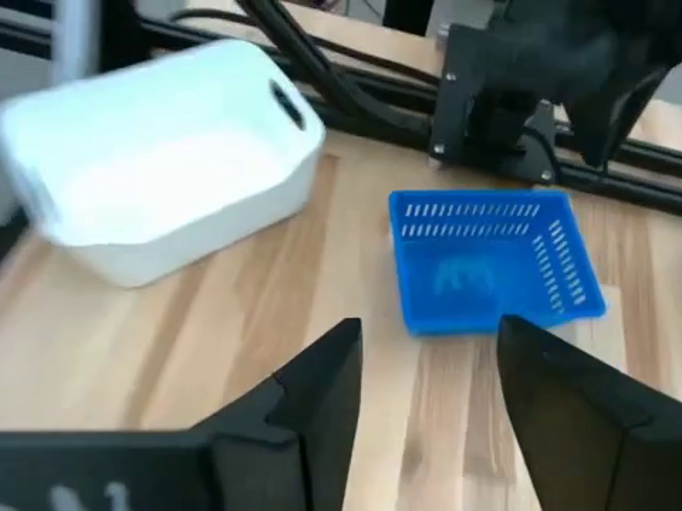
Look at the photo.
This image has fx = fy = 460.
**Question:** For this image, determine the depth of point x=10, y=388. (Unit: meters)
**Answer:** Point x=10, y=388 sits about 0.33m away.

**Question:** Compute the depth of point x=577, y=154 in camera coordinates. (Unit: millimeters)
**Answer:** 478mm.

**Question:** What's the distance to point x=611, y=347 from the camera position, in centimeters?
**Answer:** Close to 37cm.

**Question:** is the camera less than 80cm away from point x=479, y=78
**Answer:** Yes

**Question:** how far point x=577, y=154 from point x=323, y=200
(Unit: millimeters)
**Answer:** The distance is about 285mm.

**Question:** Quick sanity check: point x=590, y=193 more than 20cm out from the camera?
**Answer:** Yes

